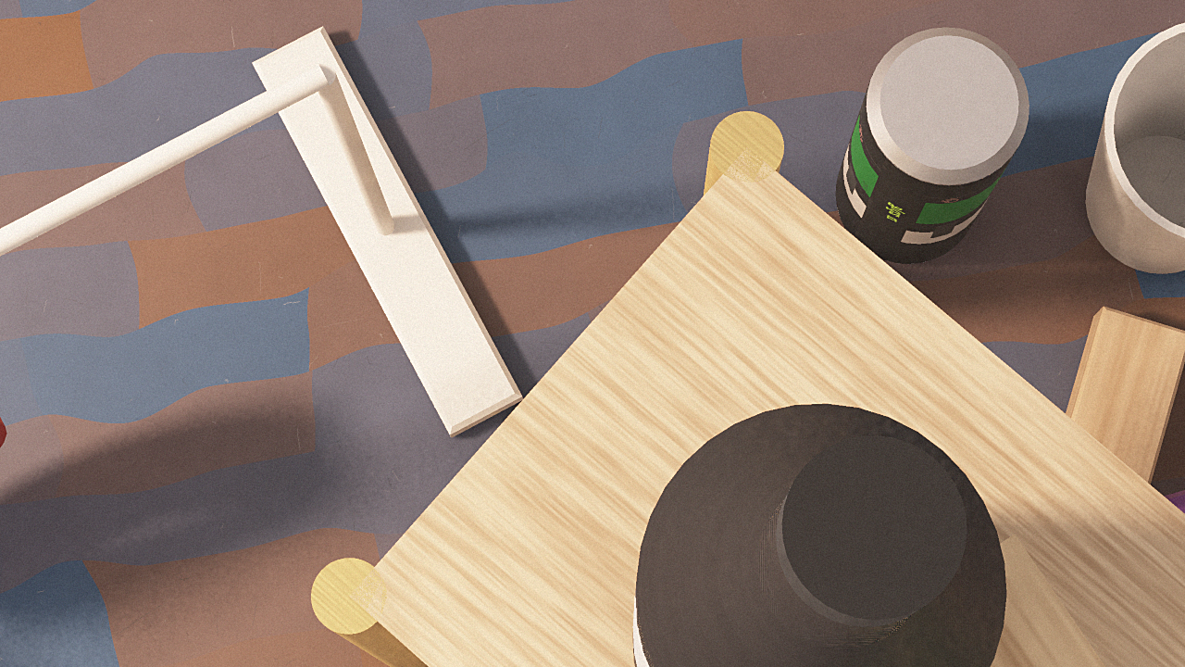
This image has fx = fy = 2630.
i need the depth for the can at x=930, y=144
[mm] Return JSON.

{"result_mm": 850}

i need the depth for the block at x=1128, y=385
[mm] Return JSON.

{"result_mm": 947}

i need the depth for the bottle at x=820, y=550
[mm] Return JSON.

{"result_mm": 426}

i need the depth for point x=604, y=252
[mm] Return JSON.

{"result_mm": 982}

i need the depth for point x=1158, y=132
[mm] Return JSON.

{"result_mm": 980}

